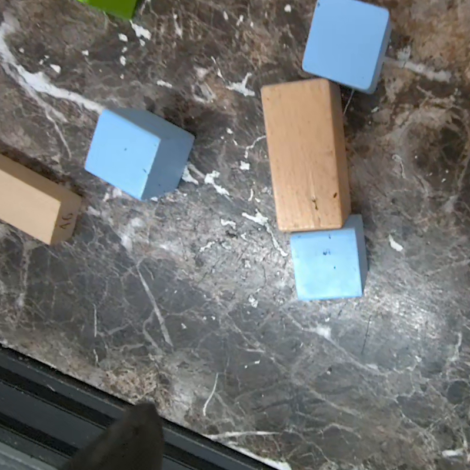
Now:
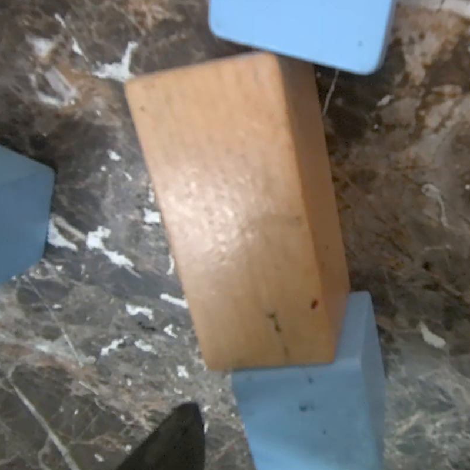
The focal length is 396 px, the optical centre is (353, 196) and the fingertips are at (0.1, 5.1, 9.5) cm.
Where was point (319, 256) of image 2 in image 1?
[338, 172]
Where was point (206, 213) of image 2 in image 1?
[289, 149]
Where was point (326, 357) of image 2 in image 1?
[338, 225]
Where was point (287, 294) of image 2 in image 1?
[323, 189]
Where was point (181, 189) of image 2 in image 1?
[279, 136]
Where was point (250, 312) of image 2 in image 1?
[303, 199]
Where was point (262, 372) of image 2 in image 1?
[305, 233]
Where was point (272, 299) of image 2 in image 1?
[315, 192]
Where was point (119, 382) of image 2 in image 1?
[207, 270]
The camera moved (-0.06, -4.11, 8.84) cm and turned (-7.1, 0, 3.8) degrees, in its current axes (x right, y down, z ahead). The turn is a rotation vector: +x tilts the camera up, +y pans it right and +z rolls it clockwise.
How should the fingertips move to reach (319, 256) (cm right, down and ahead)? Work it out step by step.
Same point in image 1: (338, 172)
Lens distortion: small
Corrected for the turn = (338, 172) rotated by (7.1, 0, -3.8) degrees = (335, 123)
Parallax in y = 123 - 256 = -133 px
Pixels from centre = 123 - 196 = -73 px
Depth = (focal length * move down - pixels from centre * move ahead) / parallax = (396 * (-4.11) - (-73) * 8.84) / (-133) = (-1627.56 - (-645.32)) / (-133) = -982.24 / (-133) = 7.4 cm
Right of the camera = (x - centre x) * depth / focal length = (319 - 353) * 7.4 / 396 = -0.6 cm
Down from the camera = (y - centre y) * depth / focal length = (256 - 196) * 7.4 / 396 = 1.1 cm
From the fingertips = (right, down, depth) - fingertips = (-0.6, 1.1, 7.4) - (0.1, 5.1, 9.5) = (-0.7, -4.0, -2.1) cm
Between the fingers? no
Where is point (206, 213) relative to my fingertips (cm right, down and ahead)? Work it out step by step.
Same point in image 1: (289, 149)
Lens distortion: small
Corrected for the turn = (289, 149) rotated by (7.1, 0, -3.8) degrees = (283, 103)
Parallax in y = 103 - 213 = -110 px
Pixels from centre = 103 - 196 = -93 px
Depth = (focal length * move down - pixels from centre * move ahead) / parallax = (396 * (-4.11) - (-93) * 8.84) / (-110) = (-1627.56 - (-822.12)) / (-110) = -805.44 / (-110) = 7.3 cm
Right of the camera = (x - centre x) * depth / focal length = (206 - 353) * 7.3 / 396 = -2.7 cm
Down from the camera = (y - centre y) * depth / focal length = (213 - 196) * 7.3 / 396 = 0.3 cm
From the fingertips = (right, down, depth) - fingertips = (-2.7, 0.3, 7.3) - (0.1, 5.1, 9.5) = (-2.8, -4.8, -2.2) cm
Between the fingers? no
